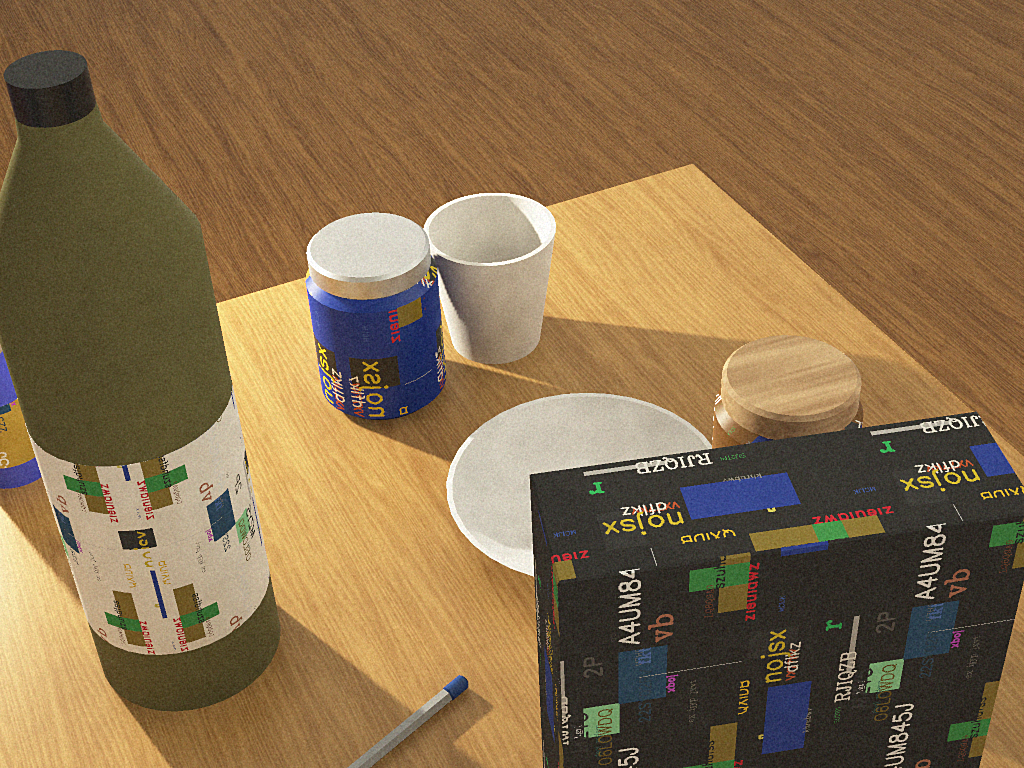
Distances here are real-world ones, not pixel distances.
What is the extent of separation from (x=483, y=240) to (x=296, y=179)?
1.831 meters

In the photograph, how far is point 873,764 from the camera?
1.932 ft

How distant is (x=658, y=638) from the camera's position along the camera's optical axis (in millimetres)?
524

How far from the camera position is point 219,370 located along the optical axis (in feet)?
2.112

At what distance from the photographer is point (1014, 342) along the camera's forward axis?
2.268 meters

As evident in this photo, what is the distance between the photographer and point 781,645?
0.536 meters

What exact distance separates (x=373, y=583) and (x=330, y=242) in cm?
19.2

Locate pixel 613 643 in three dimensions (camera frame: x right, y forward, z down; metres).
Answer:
(0.034, 0.522, 0.088)

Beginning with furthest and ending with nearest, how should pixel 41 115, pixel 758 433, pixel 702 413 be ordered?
pixel 702 413 > pixel 758 433 > pixel 41 115

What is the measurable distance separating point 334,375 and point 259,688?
20.2 cm

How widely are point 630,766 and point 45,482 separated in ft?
0.915

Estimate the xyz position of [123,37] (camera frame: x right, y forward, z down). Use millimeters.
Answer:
(-798, 3174, -712)

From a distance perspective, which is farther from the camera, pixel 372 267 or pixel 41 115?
pixel 372 267

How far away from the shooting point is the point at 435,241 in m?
0.908

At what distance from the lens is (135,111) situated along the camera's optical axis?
2926 millimetres

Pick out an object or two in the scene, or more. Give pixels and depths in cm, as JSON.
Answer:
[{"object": "bottle", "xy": [129, 400], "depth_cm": 61.0}, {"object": "cup", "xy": [496, 292], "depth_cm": 87.9}]

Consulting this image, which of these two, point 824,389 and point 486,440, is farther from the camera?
point 486,440

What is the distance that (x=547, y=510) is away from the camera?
52.5 centimetres
